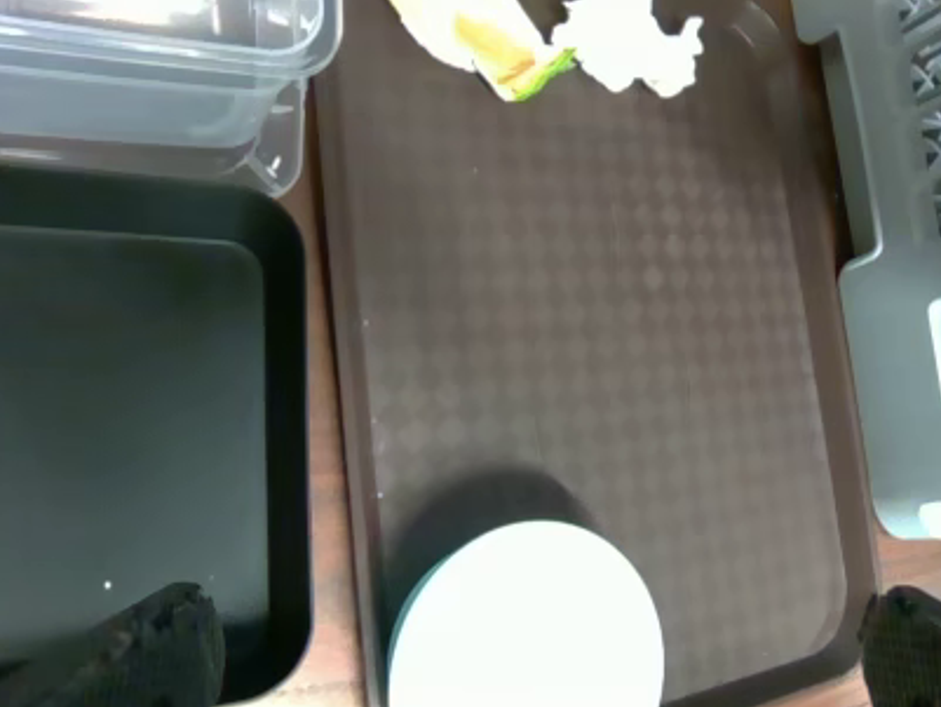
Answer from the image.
**Question:** In this picture, the black tray located at (585, 290) is left of the gripper or right?
[A] left
[B] right
**Answer:** B

**Question:** How far must I push the gripper forward so the fingertips line up with the black tray located at (585, 290)?
[A] 14 cm
[B] 30 cm
**Answer:** B

